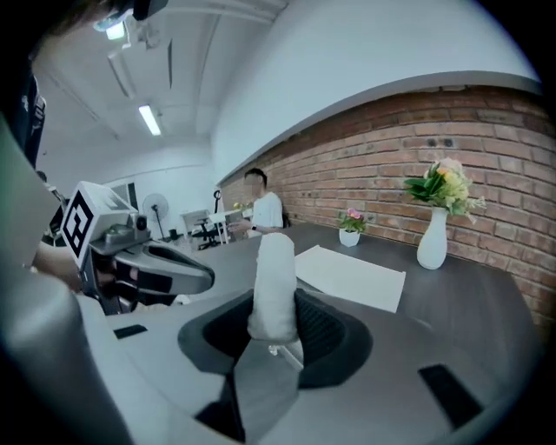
The z-distance from the camera to point (374,117) is 44.3 cm.
Seen from the camera, point (228,116) lies at a depth of 174.9 cm.
The distance between the lens and point (270,110) is 87.6 cm.
